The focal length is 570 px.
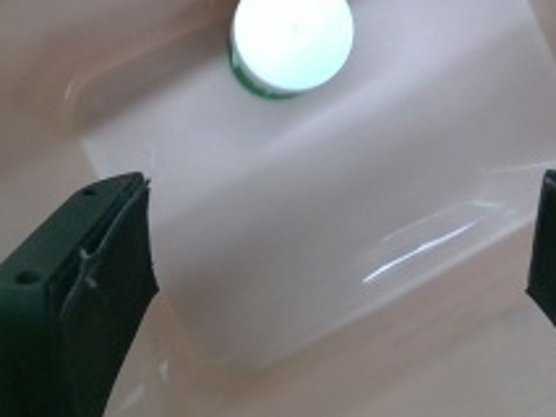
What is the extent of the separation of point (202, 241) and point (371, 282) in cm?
7.7

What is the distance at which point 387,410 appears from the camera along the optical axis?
7.39 inches

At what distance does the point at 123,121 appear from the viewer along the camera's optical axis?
0.232 m

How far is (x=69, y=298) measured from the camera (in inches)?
2.77

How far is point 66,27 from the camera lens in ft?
0.577

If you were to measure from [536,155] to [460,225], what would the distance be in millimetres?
49

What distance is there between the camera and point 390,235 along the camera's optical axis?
0.831 feet

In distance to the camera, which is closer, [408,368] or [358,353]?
[408,368]

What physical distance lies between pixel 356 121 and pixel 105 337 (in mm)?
182

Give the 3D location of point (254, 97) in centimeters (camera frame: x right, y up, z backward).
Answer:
(-1.0, 4.7, -23.8)

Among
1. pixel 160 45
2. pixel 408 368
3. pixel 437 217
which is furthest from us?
pixel 437 217

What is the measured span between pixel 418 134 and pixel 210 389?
143mm

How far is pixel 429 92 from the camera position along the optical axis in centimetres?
24.8

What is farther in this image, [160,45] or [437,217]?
[437,217]

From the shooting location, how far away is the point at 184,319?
0.804ft

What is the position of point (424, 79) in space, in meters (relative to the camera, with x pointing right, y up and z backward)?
(0.065, 0.057, -0.247)

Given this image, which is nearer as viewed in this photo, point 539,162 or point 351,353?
point 351,353

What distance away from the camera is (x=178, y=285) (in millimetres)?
243

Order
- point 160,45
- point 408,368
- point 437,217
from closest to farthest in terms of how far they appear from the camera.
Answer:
point 408,368 < point 160,45 < point 437,217

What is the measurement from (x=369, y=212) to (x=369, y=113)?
44 mm

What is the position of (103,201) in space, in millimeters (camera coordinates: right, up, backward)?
(-27, 1, -88)

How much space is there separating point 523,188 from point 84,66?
20.0cm

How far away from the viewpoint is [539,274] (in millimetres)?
102
